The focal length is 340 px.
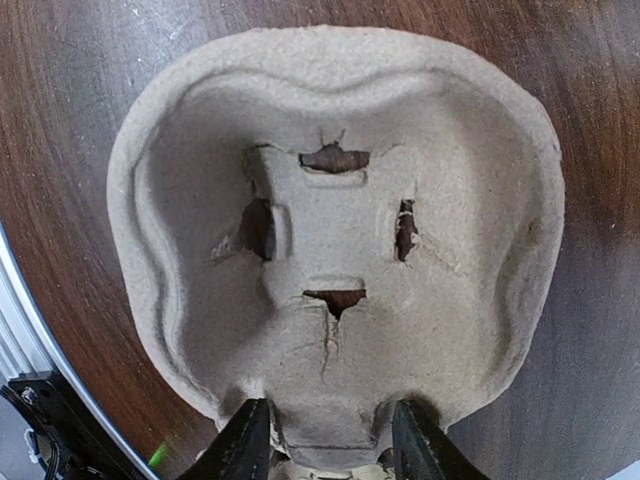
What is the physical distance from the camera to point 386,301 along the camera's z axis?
4.56 inches

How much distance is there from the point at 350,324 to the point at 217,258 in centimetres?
4.8

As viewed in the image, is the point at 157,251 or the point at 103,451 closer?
the point at 157,251

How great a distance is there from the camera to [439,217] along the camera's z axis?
0.303 feet

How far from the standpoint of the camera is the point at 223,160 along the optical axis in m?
0.09

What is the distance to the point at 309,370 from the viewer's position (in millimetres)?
94

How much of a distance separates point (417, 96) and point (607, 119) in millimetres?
100

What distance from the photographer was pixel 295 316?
113 mm

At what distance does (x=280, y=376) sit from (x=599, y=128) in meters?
0.14

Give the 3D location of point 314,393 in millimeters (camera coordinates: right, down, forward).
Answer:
(-3, 43, 87)

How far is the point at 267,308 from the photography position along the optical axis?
115 mm

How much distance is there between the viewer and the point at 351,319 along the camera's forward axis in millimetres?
111

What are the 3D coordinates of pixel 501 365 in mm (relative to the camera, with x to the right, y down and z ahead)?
(46, 33, 75)

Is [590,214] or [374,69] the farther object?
[590,214]

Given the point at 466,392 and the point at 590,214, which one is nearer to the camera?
the point at 466,392

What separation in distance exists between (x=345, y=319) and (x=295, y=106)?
7.3 cm

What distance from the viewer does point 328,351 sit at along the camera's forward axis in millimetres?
100
